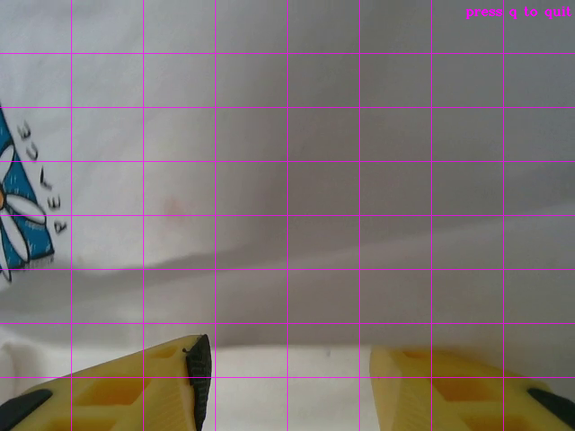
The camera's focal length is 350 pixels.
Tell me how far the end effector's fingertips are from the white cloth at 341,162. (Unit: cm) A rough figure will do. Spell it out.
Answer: Five centimetres.
